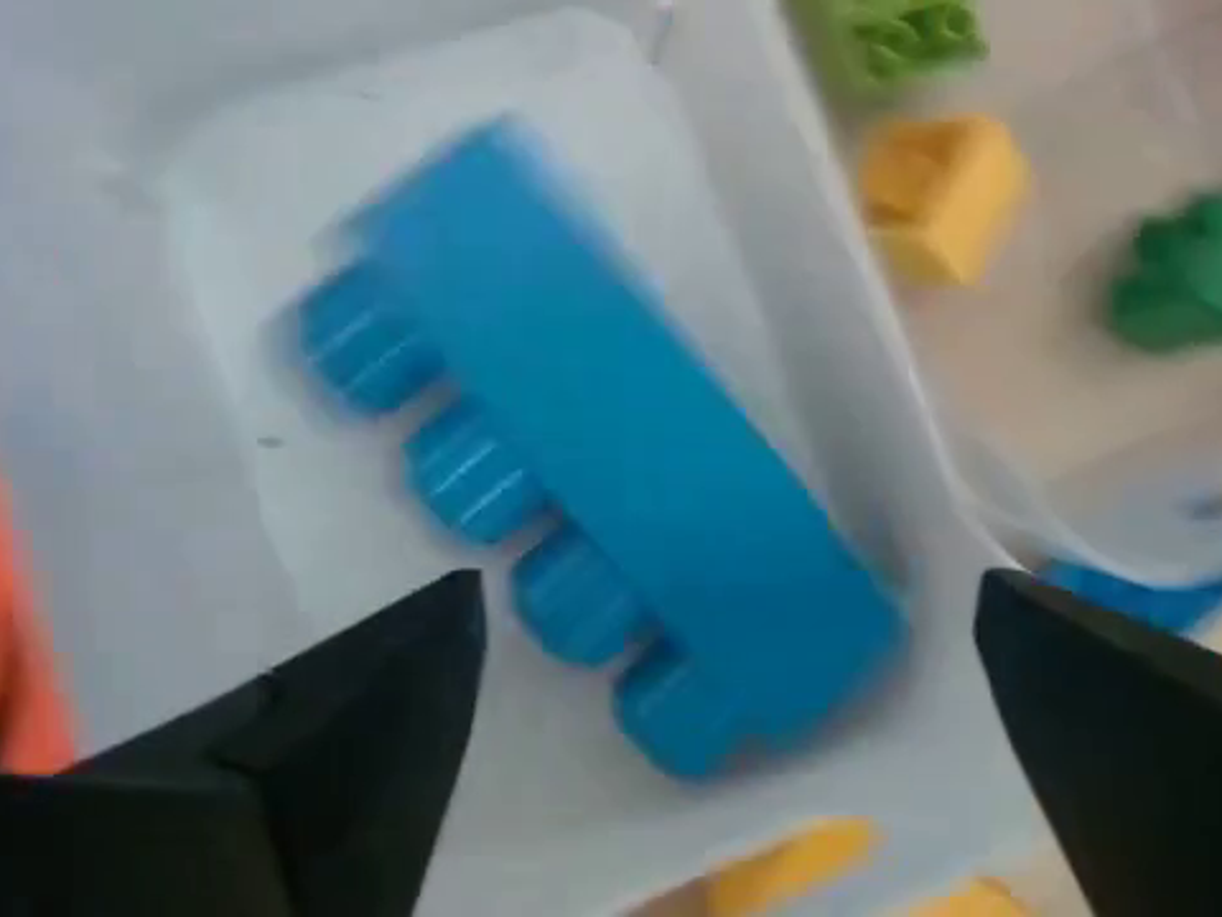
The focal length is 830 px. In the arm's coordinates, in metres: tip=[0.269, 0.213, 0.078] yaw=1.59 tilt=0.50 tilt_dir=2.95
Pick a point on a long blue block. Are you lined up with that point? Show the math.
Long blue block: pixel (696, 564)
Spot straight below the gripper: (693, 602)
Error right in the picture: about 0.000 m
Error up in the picture: about 0.007 m
Picture right, in the arm's axes = (cos(yaw), sin(yaw)) = (cos(1.59), sin(1.59)) = (-0.019, 1.000)
Picture up, in the arm's axes = (-sin(yaw), cos(yaw)) = (-1.000, -0.019)
Move = error right * picture right + error up * picture up = 0.000 * (-0.019, 1.000) + 0.007 * (-1.000, -0.019) = (-0.007, 0.000) m
Goal = tip + move = (0.269, 0.213) + (-0.007, 0.000) = (0.262, 0.213) m
Distance to move = sqrt((-0.007)^2 + 0.000^2) = 0.007 m
Lined up (within 0.02 m)? 0.007 < 0.02, so yes
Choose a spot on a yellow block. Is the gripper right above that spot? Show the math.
Yellow block: pixel (945, 174)
Spot straight below the gripper: (693, 602)
Error right in the picture: about 0.053 m
Error up in the picture: about 0.087 m
Picture right, in the arm's axes = (cos(yaw), sin(yaw)) = (cos(1.59), sin(1.59)) = (-0.019, 1.000)
Picture up, in the arm's axes = (-sin(yaw), cos(yaw)) = (-1.000, -0.019)
Move = error right * picture right + error up * picture up = 0.053 * (-0.019, 1.000) + 0.087 * (-1.000, -0.019) = (-0.088, 0.051) m
Goal = tip + move = (0.269, 0.213) + (-0.088, 0.051) = (0.181, 0.264) m
Distance to move = sqrt((-0.088)^2 + 0.051^2) = 0.102 m
Lined up (within 0.02 m)? 0.102 >= 0.02, so no
